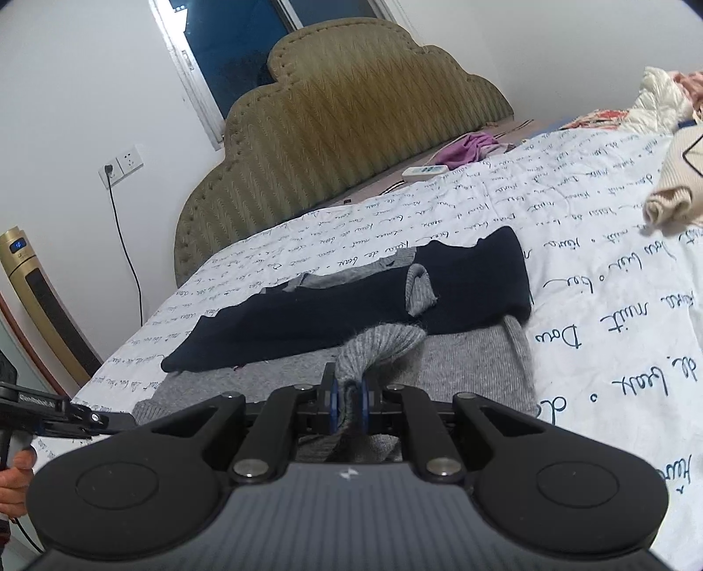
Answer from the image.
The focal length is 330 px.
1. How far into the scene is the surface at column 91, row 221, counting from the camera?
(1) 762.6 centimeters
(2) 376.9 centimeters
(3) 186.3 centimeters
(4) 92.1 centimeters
(4)
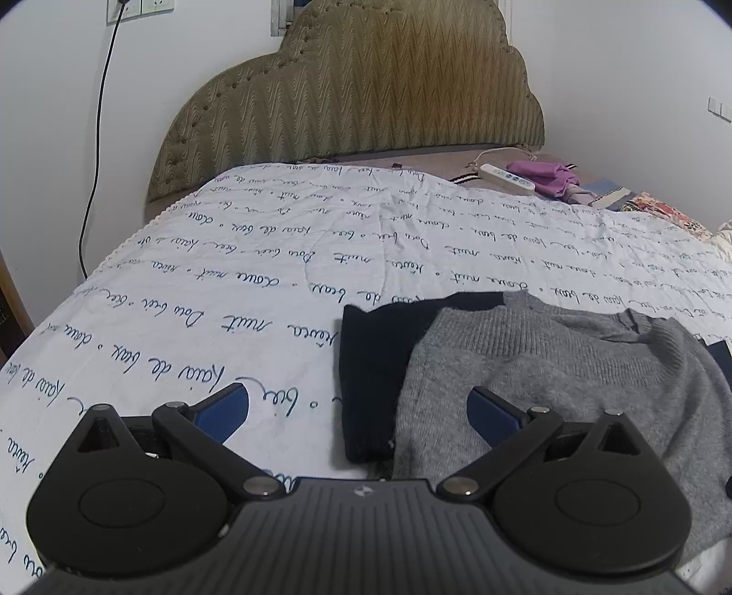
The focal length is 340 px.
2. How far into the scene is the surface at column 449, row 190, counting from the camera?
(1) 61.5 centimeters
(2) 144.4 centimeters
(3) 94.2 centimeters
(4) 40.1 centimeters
(1)
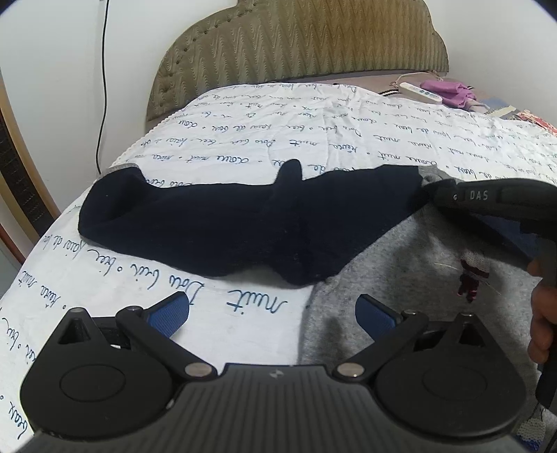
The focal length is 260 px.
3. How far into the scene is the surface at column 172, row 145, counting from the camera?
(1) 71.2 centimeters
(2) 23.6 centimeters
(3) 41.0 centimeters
(3)
